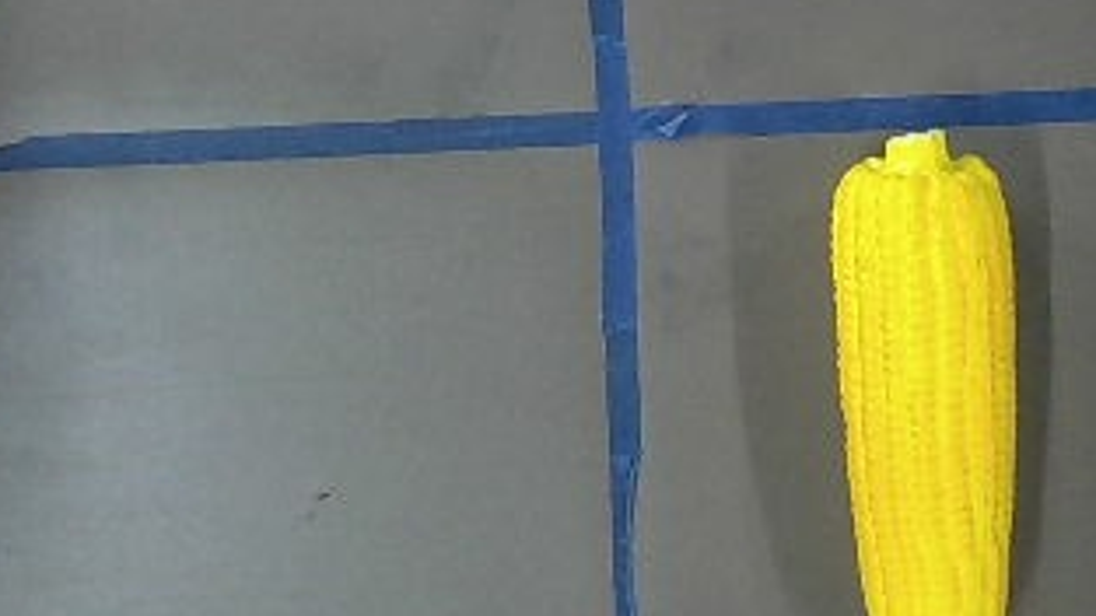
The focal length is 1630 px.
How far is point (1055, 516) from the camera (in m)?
0.501
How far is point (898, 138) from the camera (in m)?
0.460
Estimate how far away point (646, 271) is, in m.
0.489
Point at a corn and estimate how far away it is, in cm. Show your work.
Location: (919, 218)
Endpoints: (850, 451), (1014, 441)
Size in pixels = sqrt((1014 - 850)^2 + (451 - 441)^2) = 164 px
True size: about 4.7 cm
Distance from the camera = focal length * true size / size in pixels = 1630 * 4.7 / 164 = 46.7 cm
